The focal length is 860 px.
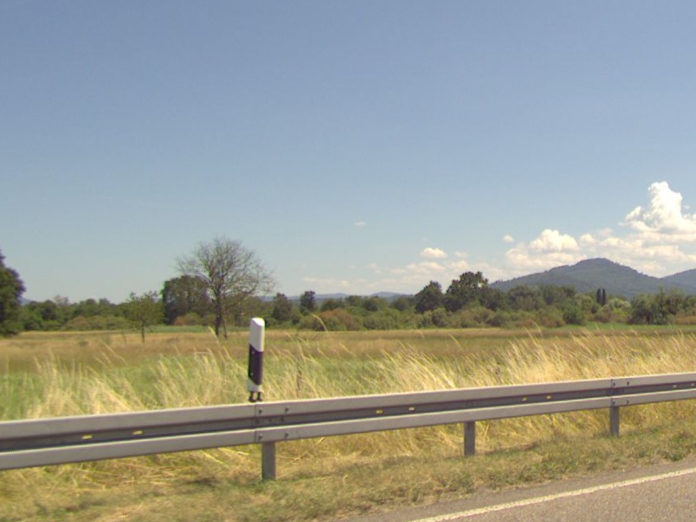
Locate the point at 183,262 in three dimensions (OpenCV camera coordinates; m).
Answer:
(-14.50, 0.24, 82.37)

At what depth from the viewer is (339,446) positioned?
9.10 metres

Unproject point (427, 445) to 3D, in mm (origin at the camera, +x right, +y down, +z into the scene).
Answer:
(884, 1968, 9468)

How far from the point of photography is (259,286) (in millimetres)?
81729

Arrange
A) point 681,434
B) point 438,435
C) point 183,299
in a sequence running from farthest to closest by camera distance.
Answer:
1. point 183,299
2. point 438,435
3. point 681,434

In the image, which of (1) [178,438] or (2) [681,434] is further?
(2) [681,434]

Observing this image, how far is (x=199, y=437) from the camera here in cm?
657

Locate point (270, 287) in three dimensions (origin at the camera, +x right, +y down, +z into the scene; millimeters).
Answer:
(-6855, 2411, 82182)

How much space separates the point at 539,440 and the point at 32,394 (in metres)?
22.1

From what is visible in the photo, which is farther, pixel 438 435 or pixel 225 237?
pixel 225 237

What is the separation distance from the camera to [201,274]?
81866 mm

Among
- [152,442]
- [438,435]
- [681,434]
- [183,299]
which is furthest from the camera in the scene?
[183,299]

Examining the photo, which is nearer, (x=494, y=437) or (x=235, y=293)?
(x=494, y=437)

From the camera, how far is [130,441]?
6.34 meters

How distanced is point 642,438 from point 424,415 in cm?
258

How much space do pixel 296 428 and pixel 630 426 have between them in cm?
424

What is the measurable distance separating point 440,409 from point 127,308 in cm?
7982

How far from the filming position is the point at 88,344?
8251cm

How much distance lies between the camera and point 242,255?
81.8 metres

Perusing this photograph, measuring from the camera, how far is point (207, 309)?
81325 millimetres

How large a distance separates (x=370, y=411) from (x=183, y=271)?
7480cm

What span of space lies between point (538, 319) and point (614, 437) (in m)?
3.02

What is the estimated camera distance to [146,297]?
8453 centimetres
